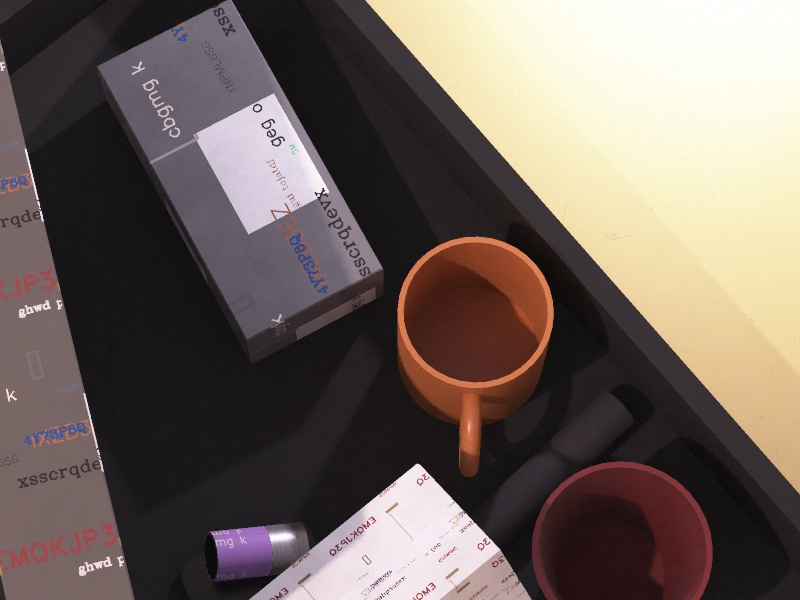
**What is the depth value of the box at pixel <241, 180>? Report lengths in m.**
1.44 m

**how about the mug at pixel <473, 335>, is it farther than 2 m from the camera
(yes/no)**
no

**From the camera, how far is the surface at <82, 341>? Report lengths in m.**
1.47 m

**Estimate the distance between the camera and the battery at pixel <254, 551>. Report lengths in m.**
1.40 m

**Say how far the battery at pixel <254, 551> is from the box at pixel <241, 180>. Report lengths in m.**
0.20 m

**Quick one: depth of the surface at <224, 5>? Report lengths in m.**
1.46 m

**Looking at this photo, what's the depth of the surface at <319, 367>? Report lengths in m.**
1.47 m

